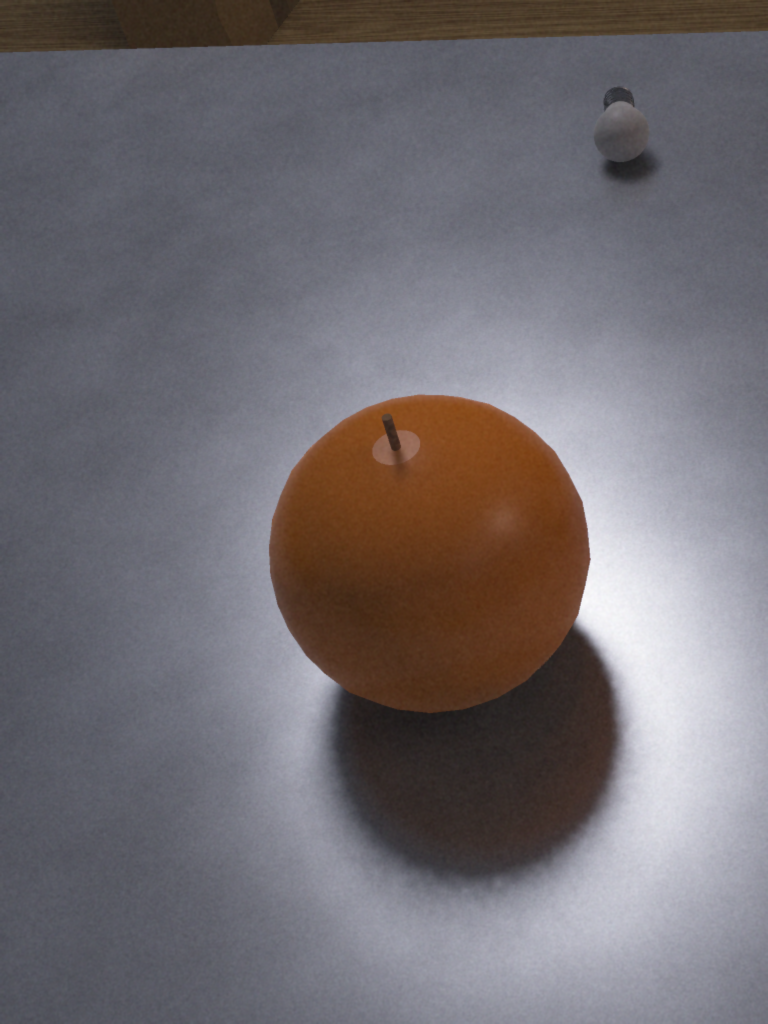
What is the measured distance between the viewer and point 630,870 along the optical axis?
340mm

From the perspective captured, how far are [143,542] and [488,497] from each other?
6.33 inches

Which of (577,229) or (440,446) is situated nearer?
(440,446)

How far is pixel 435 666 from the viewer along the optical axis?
341 millimetres

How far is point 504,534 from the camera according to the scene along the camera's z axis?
13.23 inches

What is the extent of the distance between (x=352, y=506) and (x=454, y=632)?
1.53 inches

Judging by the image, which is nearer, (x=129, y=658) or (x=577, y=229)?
(x=129, y=658)

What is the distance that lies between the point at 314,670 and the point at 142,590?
7.1 centimetres

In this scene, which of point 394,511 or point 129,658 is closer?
point 394,511

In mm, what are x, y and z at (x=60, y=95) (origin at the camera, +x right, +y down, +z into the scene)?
(-159, -205, 697)

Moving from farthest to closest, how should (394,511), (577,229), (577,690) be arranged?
(577,229) > (577,690) > (394,511)

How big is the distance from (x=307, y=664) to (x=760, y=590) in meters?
0.13

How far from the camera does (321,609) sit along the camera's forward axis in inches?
13.57

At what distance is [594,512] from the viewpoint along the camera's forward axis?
1.388 feet

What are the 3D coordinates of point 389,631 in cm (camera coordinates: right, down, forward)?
(0.1, 2.8, 33.7)

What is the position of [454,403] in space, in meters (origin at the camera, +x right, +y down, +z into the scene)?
(0.018, -0.028, 0.361)

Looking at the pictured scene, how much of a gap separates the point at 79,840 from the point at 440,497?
5.58 inches

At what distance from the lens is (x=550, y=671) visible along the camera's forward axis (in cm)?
38.6

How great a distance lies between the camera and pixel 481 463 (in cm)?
34.2

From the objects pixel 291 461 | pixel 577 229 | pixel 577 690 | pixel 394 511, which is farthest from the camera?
pixel 577 229

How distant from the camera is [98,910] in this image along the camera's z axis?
0.37 metres

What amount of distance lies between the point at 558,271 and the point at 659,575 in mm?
150

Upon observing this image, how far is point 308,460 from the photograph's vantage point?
0.36m
